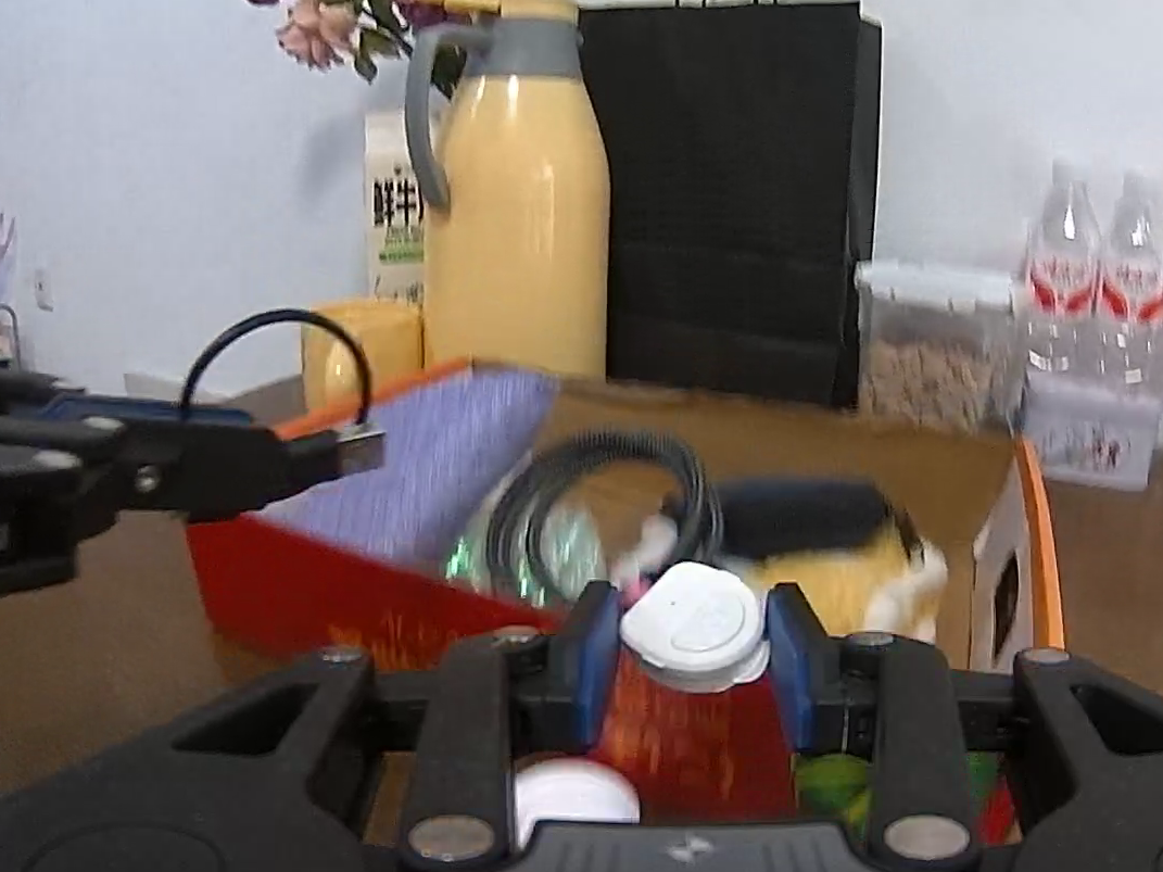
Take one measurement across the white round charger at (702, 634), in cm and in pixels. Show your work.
Real size: about 2.6 cm
Edges: (650, 587), (753, 681)
Apparent size = sqrt((753 - 650)^2 + (681 - 587)^2) = 139 px
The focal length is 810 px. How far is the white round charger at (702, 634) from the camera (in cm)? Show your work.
Depth = focal length * real size / apparent size = 810 * 2.6 / 139 = 15.2 cm
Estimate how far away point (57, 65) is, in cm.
111.6
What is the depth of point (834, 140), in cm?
56.3
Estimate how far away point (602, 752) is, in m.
0.237
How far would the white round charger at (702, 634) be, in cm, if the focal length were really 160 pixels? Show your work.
Depth = focal length * real size / apparent size = 160 * 2.6 / 139 = 3.0 cm
